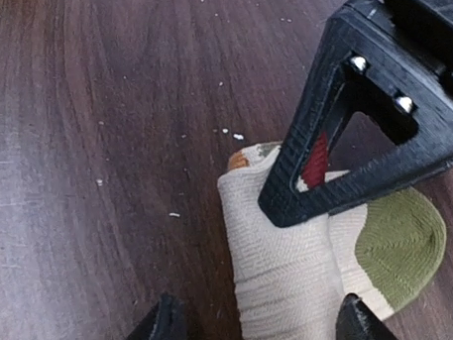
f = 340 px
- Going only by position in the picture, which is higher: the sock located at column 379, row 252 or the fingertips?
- The sock located at column 379, row 252.
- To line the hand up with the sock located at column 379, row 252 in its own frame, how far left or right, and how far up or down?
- Right: 6.0cm, down: 2.9cm.
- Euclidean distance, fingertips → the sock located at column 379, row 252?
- 8.5cm.
